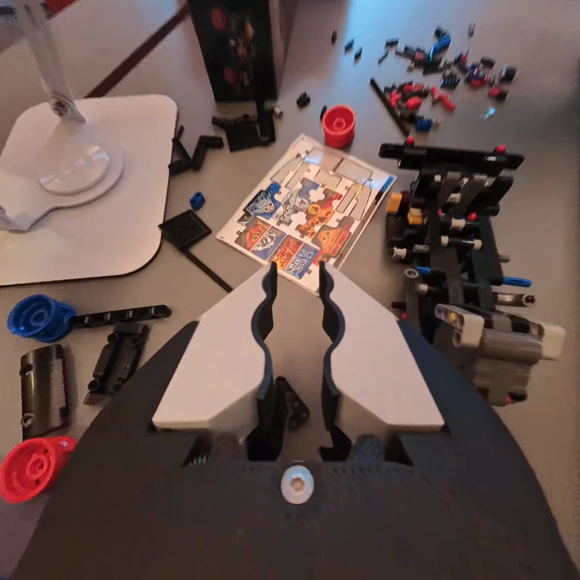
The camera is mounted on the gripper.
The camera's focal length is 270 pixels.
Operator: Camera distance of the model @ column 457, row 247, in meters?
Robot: Roughly 0.169 meters from the viewpoint.
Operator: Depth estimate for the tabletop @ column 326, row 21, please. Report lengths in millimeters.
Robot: It's roughly 373 millimeters from the lens.
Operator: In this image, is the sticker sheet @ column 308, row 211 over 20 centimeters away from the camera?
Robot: yep
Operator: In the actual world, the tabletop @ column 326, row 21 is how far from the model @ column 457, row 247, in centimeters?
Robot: It comes to 39.6 centimeters.
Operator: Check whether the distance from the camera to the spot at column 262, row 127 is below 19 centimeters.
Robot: nope
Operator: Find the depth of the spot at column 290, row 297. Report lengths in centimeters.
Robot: Roughly 21.1 centimeters from the viewpoint.
